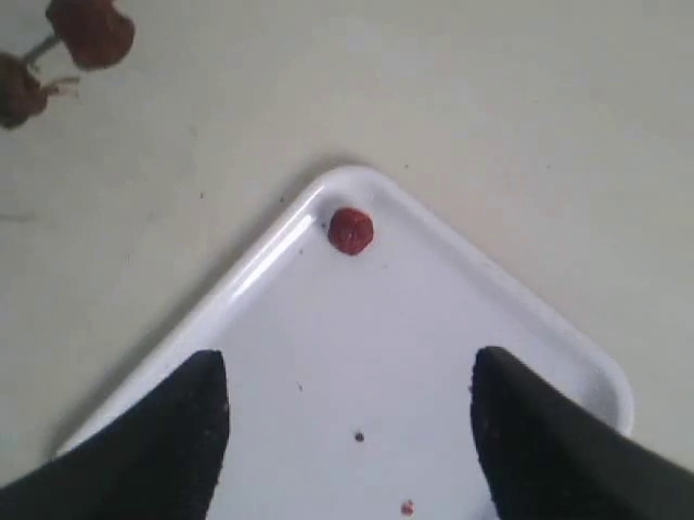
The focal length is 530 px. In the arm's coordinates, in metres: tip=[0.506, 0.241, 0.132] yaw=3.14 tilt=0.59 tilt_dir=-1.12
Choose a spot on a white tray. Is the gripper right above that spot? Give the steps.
White tray: at (338, 343)
Where the gripper would land: (428, 357)
Gap right in the image: about -0.046 m
Gap up in the image: about 0.006 m
Image right, in the arm's axes = (cos(yaw), sin(yaw)) = (cos(3.14), sin(3.14)) = (-1.000, 0.002)
Image up, in the arm's axes = (-sin(yaw), cos(yaw)) = (-0.002, -1.000)
Move = gap right * image right + gap up * image up = -0.046 * (-1.000, 0.002) + 0.006 * (-0.002, -1.000) = (0.046, -0.006) m
Goal = tip + move = (0.506, 0.241) + (0.046, -0.006) = (0.552, 0.235) m
Length of the move = sqrt(0.046^2 + (-0.006)^2) = 0.046 m
Lined up (within 0.02 m)? 0.046 >= 0.02, so no
